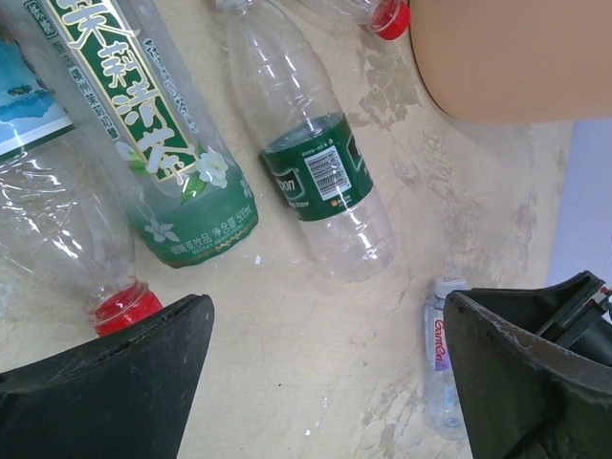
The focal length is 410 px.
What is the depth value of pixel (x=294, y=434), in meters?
About 0.346 m
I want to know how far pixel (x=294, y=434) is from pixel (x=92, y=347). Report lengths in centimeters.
About 29.1 cm
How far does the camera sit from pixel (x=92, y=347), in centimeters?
About 9.7 cm
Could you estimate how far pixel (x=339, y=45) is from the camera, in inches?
About 13.7 in
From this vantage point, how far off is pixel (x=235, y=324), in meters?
About 0.303 m
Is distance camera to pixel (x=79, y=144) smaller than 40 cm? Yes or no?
Yes
